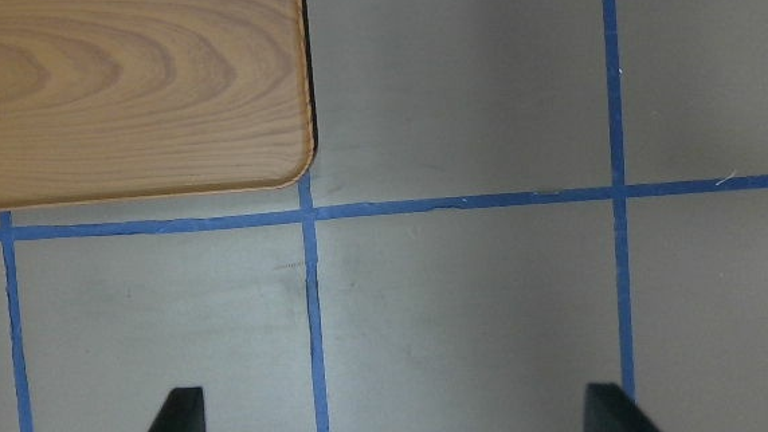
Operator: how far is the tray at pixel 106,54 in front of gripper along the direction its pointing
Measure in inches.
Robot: 13.5 in in the pointing direction.
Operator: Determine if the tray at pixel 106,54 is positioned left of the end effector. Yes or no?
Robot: yes
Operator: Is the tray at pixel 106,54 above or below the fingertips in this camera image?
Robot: The tray at pixel 106,54 appears above the fingertips in the camera image.
